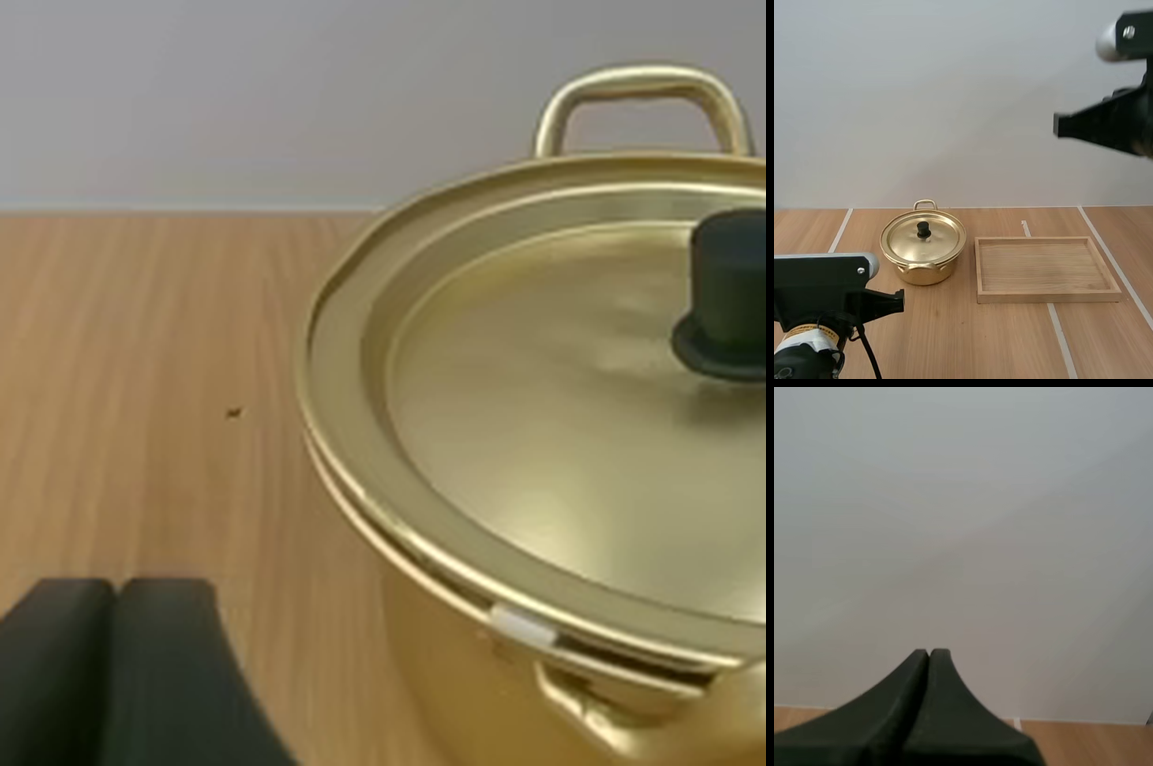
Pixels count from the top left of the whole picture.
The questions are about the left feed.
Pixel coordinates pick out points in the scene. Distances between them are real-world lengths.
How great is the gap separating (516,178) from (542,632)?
139 mm

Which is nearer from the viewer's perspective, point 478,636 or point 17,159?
point 478,636

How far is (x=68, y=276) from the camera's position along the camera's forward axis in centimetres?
45.6

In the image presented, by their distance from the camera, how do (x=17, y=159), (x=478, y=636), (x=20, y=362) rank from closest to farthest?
1. (x=478, y=636)
2. (x=20, y=362)
3. (x=17, y=159)

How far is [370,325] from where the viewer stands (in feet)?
0.976

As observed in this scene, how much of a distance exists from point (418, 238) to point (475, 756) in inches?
4.38

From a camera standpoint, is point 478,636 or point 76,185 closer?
point 478,636

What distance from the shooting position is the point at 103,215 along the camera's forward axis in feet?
1.608

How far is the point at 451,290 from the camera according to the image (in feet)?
1.038

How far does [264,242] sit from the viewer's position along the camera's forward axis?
47.6 centimetres

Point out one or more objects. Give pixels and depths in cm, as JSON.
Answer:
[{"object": "small black knob", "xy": [748, 290], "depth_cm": 26.5}]

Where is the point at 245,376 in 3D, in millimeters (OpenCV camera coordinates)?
(-39, -2, 410)

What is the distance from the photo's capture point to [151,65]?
0.461 meters

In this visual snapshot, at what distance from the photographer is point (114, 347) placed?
42.2 centimetres

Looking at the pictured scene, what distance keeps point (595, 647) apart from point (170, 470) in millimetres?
168

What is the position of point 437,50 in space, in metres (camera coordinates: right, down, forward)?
(0.017, -0.105, 0.459)

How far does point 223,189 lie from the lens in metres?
0.489

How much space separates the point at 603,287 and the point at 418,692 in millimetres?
91
